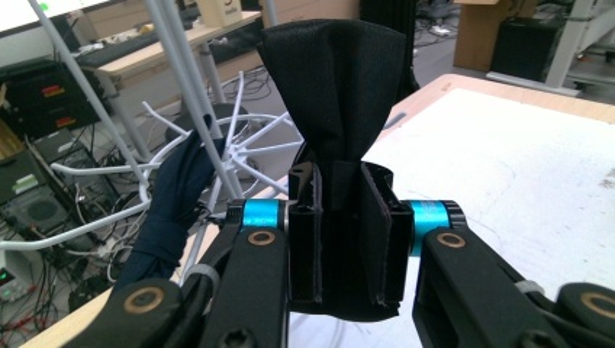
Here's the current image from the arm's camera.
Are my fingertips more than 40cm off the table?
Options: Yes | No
No

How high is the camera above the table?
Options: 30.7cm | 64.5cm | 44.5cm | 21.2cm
30.7cm

